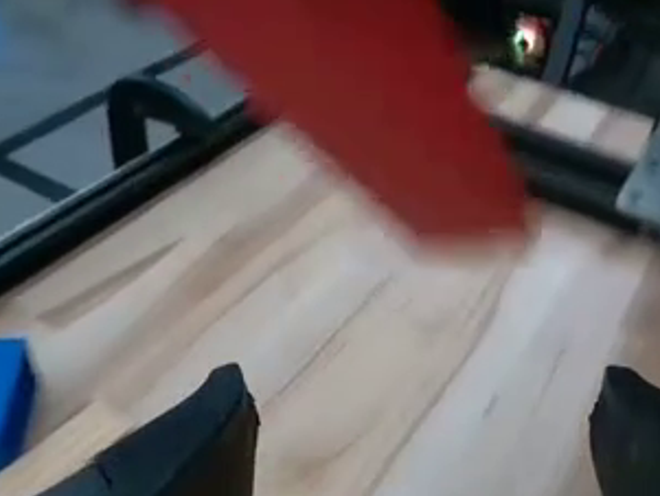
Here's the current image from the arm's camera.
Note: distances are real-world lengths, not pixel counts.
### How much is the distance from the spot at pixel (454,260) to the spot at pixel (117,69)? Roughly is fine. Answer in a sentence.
The distance of the spot at pixel (454,260) from the spot at pixel (117,69) is about 2.3 metres.

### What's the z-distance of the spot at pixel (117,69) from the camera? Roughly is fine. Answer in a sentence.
From the viewpoint of this photo, the spot at pixel (117,69) is 2.5 metres away.

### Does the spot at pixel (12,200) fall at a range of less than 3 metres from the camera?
Yes

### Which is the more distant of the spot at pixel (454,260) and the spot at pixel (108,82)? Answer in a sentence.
As for the spot at pixel (454,260) and the spot at pixel (108,82), the farther away is the spot at pixel (108,82).

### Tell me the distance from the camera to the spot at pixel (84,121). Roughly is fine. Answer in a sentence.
The estimated depth of the spot at pixel (84,121) from the camera is 2.2 metres.

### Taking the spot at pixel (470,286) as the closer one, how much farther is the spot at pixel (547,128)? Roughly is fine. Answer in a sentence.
Taking the spot at pixel (470,286) as the reference, the spot at pixel (547,128) is farther away by 0.2 metres.

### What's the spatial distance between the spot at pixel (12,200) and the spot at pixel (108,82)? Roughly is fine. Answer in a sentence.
A string stretched from the spot at pixel (12,200) to the spot at pixel (108,82) would measure 0.7 metres.

